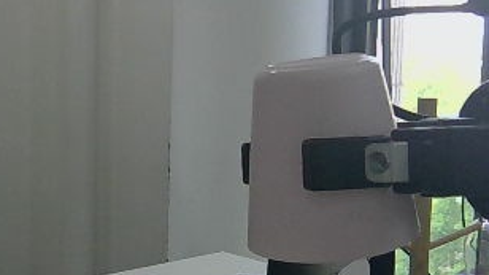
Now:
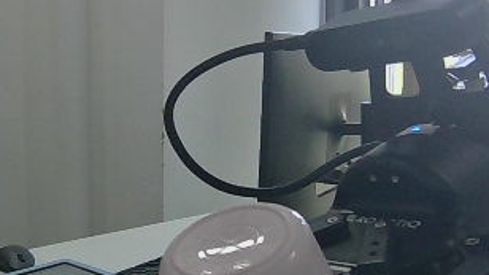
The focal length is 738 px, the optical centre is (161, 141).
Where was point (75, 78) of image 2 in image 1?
[83, 111]
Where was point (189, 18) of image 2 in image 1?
[198, 54]
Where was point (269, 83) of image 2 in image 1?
hidden
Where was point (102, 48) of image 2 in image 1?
[111, 82]
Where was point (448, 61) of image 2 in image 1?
moved
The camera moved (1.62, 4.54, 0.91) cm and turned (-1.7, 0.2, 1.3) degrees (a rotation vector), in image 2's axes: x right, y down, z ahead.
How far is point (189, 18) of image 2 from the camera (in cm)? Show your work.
In image 1: (198, 54)
Lens distortion: small
Corrected for the turn = (198, 54) rotated by (1.7, -0.2, -1.3) degrees = (193, 31)
Shift in y = 31 - 18 = 13 px
Pixels from centre = 31 - 141 = -110 px
Depth = (focal length × move down - pixels from centre × move ahead) / shift = (738 × 4.54 - (-110) × 0.91) / 13 = (3350.52 - (-100.1)) / 13 = 3450.62 / 13 = 265.4 cm
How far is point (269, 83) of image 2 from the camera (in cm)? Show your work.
In image 1: hidden, so can't triangulate
Depth by eye ≈ 105.4 cm
